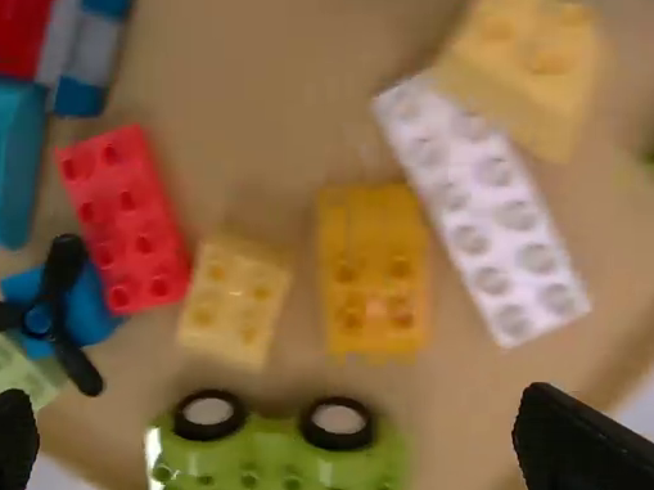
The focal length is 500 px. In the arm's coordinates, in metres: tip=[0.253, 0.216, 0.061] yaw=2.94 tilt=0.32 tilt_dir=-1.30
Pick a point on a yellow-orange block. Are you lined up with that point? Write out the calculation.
Yellow-orange block: pixel (374, 270)
Going straight down, the gripper lands at: (313, 285)
Error right in the picture ≈ 0.021 m
Error up in the picture ≈ 0.010 m
Picture right, in the arm's axes = (cos(yaw), sin(yaw)) = (cos(2.94), sin(2.94)) = (-0.980, 0.200)
Picture up, in the arm's axes = (-sin(yaw), cos(yaw)) = (-0.200, -0.980)
Move = error right * picture right + error up * picture up = 0.021 * (-0.980, 0.200) + 0.010 * (-0.200, -0.980) = (-0.023, -0.006) m
Goal = tip + move = (0.253, 0.216) + (-0.023, -0.006) = (0.230, 0.210) m
Distance to move = sqrt((-0.023)^2 + (-0.006)^2) = 0.024 m
Lined up (within 0.02 m)? 0.024 >= 0.02, so no
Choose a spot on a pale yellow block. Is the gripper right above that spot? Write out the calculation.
Pale yellow block: pixel (235, 300)
Going straight down, the gripper lands at: (313, 285)
Error right in the picture ≈ -0.024 m
Error up in the picture ≈ -0.001 m
Picture right, in the arm's axes = (cos(yaw), sin(yaw)) = (cos(2.94), sin(2.94)) = (-0.980, 0.200)
Picture up, in the arm's axes = (-sin(yaw), cos(yaw)) = (-0.200, -0.980)
Move = error right * picture right + error up * picture up = -0.024 * (-0.980, 0.200) + (-0.001) * (-0.200, -0.980) = (0.024, -0.004) m
Goal = tip + move = (0.253, 0.216) + (0.024, -0.004) = (0.277, 0.212) m
Distance to move = sqrt(0.024^2 + (-0.004)^2) = 0.024 m
Lined up (within 0.02 m)? 0.024 >= 0.02, so no
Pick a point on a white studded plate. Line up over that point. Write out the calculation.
White studded plate: pixel (483, 208)
Going straight down, the gripper lands at: (313, 285)
Error right in the picture ≈ 0.055 m
Error up in the picture ≈ 0.030 m
Picture right, in the arm's axes = (cos(yaw), sin(yaw)) = (cos(2.94), sin(2.94)) = (-0.980, 0.200)
Picture up, in the arm's axes = (-sin(yaw), cos(yaw)) = (-0.200, -0.980)
Move = error right * picture right + error up * picture up = 0.055 * (-0.980, 0.200) + 0.030 * (-0.200, -0.980) = (-0.060, -0.018) m
Goal = tip + move = (0.253, 0.216) + (-0.060, -0.018) = (0.193, 0.198) m
Distance to move = sqrt((-0.060)^2 + (-0.018)^2) = 0.063 m
Lined up to begin with (within 0.02 m)? 0.063 >= 0.02, so no
